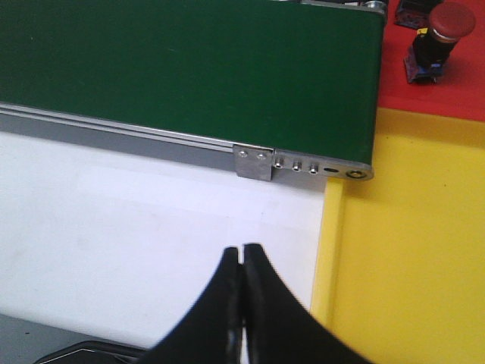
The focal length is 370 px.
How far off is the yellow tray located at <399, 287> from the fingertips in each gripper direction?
Looks like 131 mm to the right, 129 mm down and 160 mm forward.

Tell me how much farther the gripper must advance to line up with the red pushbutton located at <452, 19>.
About 238 mm.

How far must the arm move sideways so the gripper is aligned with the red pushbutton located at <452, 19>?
176 mm to the right or so.

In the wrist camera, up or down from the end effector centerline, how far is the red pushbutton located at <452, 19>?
Just 82 mm up.

